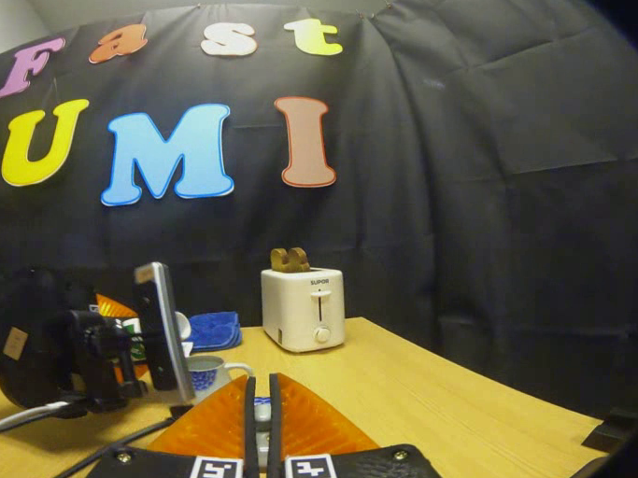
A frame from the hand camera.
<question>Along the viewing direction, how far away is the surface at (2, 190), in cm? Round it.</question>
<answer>48</answer>
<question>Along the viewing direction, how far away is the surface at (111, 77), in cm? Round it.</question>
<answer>65</answer>
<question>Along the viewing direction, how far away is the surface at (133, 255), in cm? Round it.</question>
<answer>63</answer>
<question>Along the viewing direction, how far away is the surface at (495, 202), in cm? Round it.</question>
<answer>57</answer>
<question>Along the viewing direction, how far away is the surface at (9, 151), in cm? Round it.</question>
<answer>48</answer>
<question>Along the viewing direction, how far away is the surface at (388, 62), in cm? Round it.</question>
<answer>81</answer>
